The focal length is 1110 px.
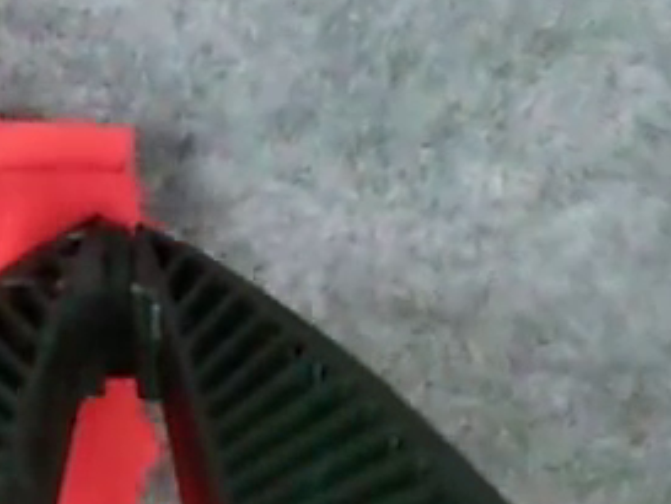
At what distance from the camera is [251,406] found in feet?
0.339

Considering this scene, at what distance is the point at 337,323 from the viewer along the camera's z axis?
14.8cm

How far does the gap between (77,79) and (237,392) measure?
0.146 ft

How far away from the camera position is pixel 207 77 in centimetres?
13.0

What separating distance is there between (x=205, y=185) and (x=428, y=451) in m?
0.051

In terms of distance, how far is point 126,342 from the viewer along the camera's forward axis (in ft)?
0.413

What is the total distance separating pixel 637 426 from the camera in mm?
161

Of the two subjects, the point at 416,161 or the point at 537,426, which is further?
the point at 537,426

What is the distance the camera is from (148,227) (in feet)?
0.431

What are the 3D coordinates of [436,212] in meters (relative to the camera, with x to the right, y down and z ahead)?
(0.012, -0.005, 0.142)

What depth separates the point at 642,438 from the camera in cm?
16.2

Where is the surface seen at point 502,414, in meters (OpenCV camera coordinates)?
(0.022, 0.021, 0.157)

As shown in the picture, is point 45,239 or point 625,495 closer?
point 45,239

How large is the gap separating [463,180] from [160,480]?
5.6cm

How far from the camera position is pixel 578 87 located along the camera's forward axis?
0.136 m

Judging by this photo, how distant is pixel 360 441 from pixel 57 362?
0.102ft

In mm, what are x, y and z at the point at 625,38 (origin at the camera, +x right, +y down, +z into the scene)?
(34, -25, 134)

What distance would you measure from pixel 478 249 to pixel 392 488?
55 mm

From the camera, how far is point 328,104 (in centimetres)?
13.3

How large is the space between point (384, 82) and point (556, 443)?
0.058 m

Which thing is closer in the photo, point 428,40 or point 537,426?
point 428,40
